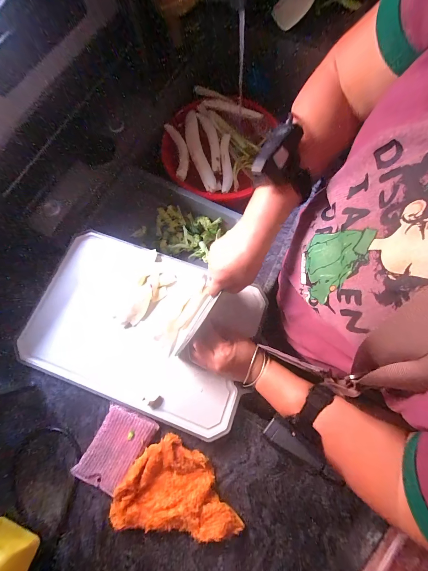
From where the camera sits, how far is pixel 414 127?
168mm

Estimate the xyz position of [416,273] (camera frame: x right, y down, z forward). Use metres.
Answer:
(0.136, -0.008, 0.160)

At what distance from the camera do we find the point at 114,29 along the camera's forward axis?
1.328 ft

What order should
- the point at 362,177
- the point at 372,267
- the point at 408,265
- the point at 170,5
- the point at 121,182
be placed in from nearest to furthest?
the point at 408,265 < the point at 372,267 < the point at 362,177 < the point at 170,5 < the point at 121,182

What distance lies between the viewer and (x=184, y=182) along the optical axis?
0.61 m

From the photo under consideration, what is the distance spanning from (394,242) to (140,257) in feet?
1.22

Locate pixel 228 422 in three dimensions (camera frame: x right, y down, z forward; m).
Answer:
(0.023, 0.215, 0.370)

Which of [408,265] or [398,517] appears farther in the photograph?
[398,517]

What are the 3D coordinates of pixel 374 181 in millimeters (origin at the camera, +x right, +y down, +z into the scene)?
(133, -86, 196)

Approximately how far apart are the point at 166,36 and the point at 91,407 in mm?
690

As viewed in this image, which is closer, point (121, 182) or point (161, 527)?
point (161, 527)

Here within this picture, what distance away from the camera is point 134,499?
34.1cm

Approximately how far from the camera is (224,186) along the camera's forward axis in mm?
594

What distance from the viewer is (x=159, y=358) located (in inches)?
15.29

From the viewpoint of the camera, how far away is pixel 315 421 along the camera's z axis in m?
0.29

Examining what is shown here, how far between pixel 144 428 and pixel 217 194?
51.6 centimetres

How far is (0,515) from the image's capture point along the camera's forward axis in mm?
334

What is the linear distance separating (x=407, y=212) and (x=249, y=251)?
0.17 m

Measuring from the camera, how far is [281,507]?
0.36 metres

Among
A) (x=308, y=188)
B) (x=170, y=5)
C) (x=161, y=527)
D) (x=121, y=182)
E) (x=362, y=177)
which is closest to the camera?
(x=362, y=177)

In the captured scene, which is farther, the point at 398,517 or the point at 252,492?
the point at 252,492

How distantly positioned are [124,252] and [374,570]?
0.59 m

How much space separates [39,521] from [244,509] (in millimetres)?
297
